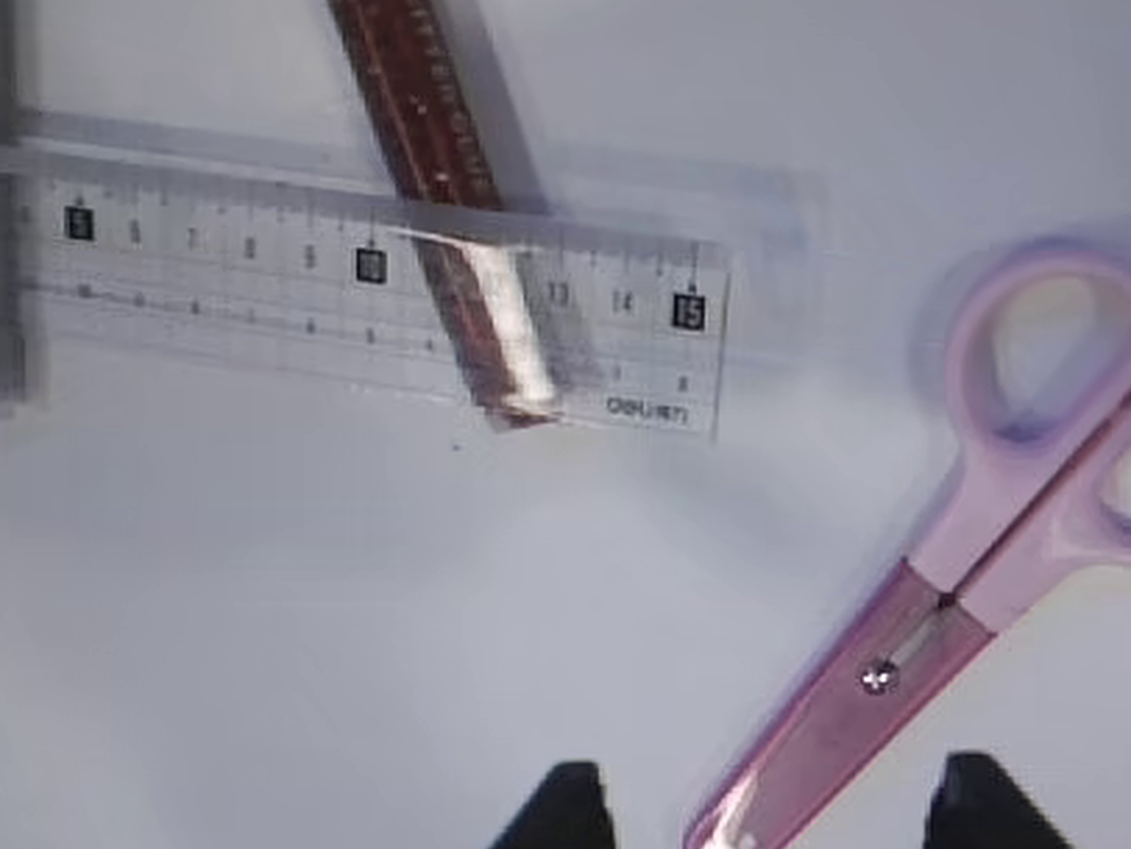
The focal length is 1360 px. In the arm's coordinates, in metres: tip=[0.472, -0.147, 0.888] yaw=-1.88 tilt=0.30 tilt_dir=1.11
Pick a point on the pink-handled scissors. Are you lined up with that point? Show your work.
Pink-handled scissors: at (1018, 549)
Where the gripper would land: (929, 450)
Offset right in the picture: about 0.014 m
Offset up in the picture: about -0.012 m
Picture right, in the arm's axes = (cos(yaw), sin(yaw)) = (cos(-1.88), sin(-1.88)) = (-0.304, -0.953)
Picture up, in the arm's axes = (-sin(yaw), cos(yaw)) = (0.953, -0.304)
Move = offset right * picture right + offset up * picture up = 0.014 * (-0.304, -0.953) + (-0.012) * (0.953, -0.304) = (-0.016, -0.010) m
New position = tip + move = (0.472, -0.147) + (-0.016, -0.010) = (0.456, -0.157) m
Distance to move = sqrt((-0.016)^2 + (-0.010)^2) = 0.019 m
Lined up (within 0.02 m)? 0.019 < 0.02, so yes
